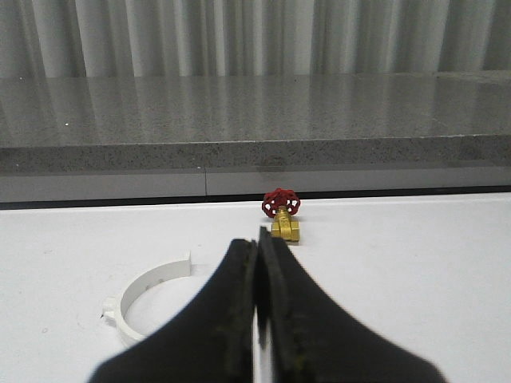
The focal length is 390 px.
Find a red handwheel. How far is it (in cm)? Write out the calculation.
Position in the image: (281, 197)
Endpoints: (262, 204), (298, 200)
Span in the image = sqrt((298 - 262)^2 + (204 - 200)^2) = 36 px
Actual span ≈ 4.9 cm
Depth = focal length * actual span / span in the image = 390 * 4.9 / 36 = 53.1 cm
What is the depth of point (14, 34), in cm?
104.9
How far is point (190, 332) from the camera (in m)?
0.069
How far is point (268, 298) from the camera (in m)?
0.093
